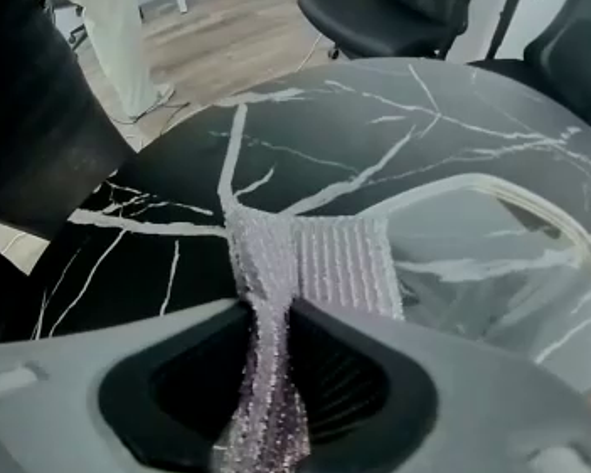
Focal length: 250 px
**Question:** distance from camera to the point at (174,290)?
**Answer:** approximately 0.140 metres

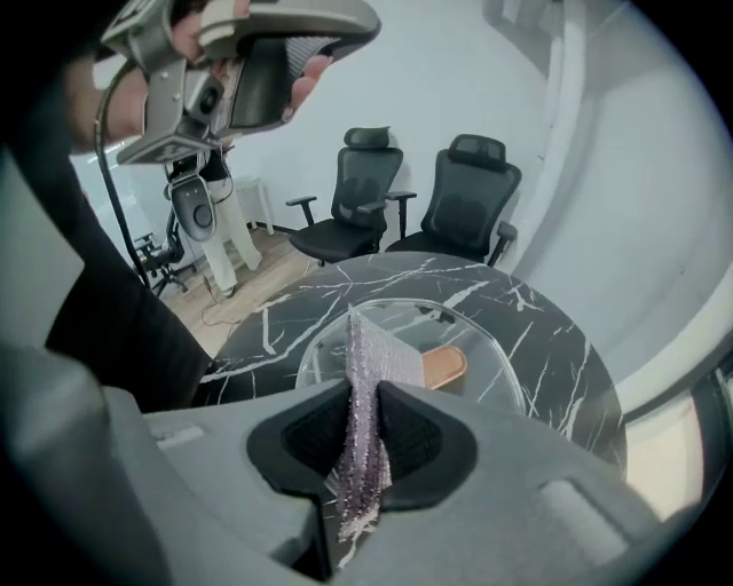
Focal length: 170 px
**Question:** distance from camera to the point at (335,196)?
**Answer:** approximately 1.264 metres

